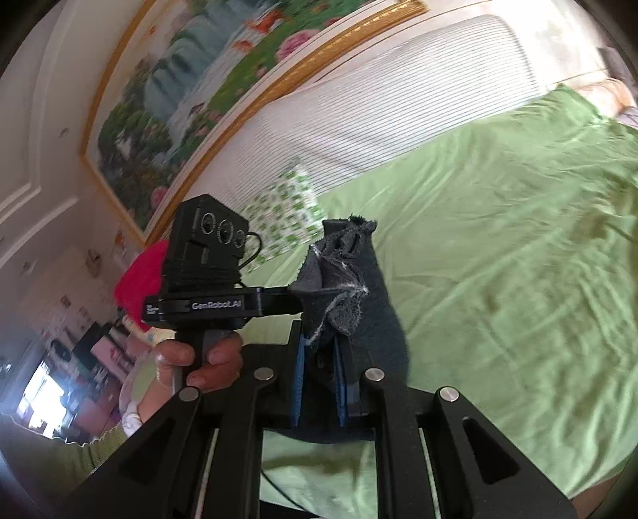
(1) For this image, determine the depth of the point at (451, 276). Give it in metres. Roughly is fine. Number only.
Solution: 0.27
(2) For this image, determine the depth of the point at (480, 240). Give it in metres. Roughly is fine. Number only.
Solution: 0.27
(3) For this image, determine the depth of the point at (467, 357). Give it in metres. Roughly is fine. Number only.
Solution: 0.18
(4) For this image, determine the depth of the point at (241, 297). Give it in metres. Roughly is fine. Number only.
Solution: 0.14
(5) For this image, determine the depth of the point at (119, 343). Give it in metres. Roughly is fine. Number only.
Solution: 1.40
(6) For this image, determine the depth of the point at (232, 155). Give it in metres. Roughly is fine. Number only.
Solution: 0.74
